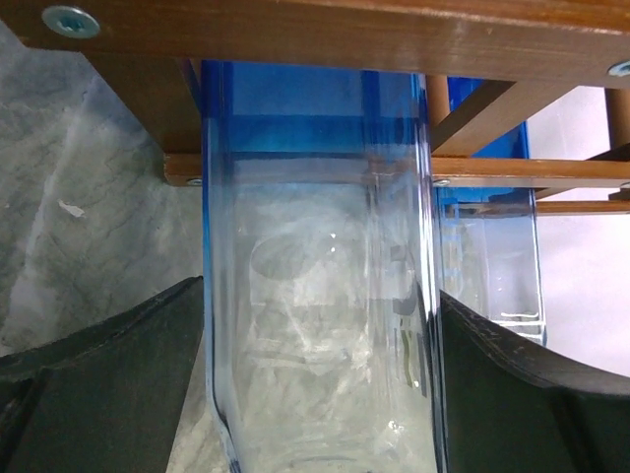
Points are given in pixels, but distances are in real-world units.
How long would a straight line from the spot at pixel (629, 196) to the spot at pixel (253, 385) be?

35.0 cm or so.

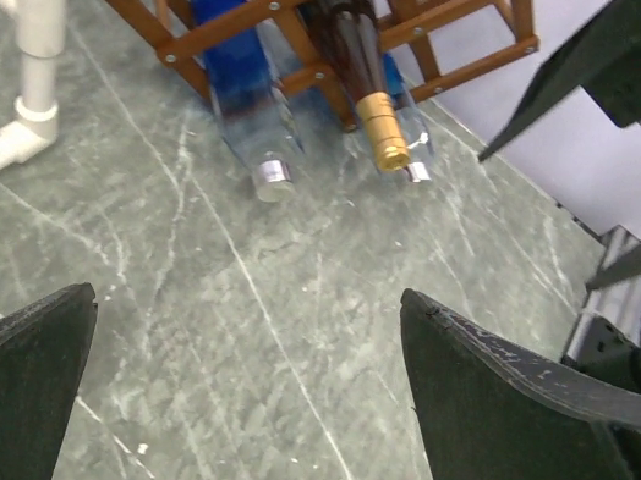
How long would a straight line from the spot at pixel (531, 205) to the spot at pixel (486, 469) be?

68.1 cm or so.

